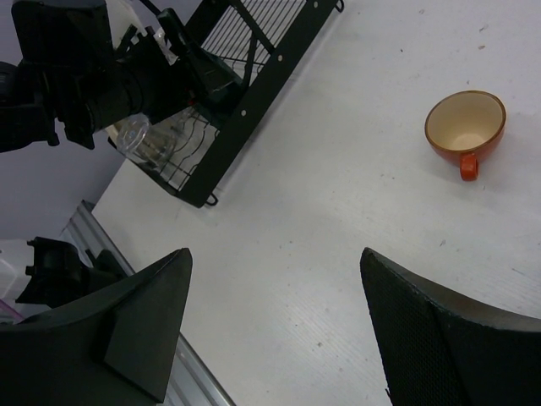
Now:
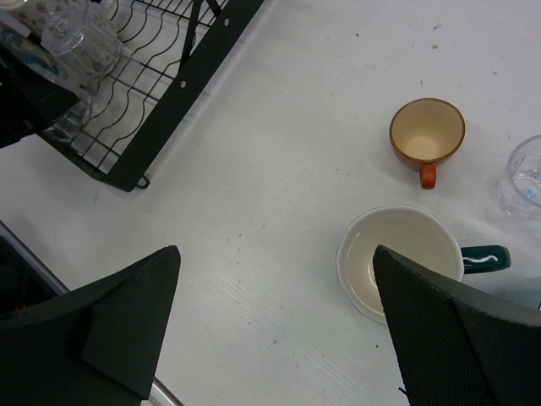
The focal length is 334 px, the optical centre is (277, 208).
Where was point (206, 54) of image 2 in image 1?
[263, 86]
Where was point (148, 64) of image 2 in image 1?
hidden
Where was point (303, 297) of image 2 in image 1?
[347, 299]
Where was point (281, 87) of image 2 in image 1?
[330, 107]
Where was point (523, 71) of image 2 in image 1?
out of view
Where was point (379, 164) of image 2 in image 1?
[425, 166]
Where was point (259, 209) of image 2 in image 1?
[308, 217]
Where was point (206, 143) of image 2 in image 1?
[265, 163]
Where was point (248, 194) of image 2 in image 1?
[299, 205]
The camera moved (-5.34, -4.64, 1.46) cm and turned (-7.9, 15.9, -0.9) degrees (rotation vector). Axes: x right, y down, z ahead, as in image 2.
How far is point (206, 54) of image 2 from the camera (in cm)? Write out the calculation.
Same point in image 1: (263, 86)
Lens distortion: small
Without the rotation = (263, 86) rotated by (7.9, -15.9, 0.9) degrees = (165, 21)
Shift in x = 165 - 206 = -41 px
Pixels from centre = 165 - 277 = -112 px
Depth = (focal length × move right - pixels from centre × move ahead) / shift = (334 × (-5.34) - (-112) × 1.46) / (-41) = (-1783.56 - (-163.52)) / (-41) = -1620.04 / (-41) = 39.5 cm
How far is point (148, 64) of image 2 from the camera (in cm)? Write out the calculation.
Same point in image 1: hidden, so can't triangulate
Estimated depth ≈ 46.7 cm
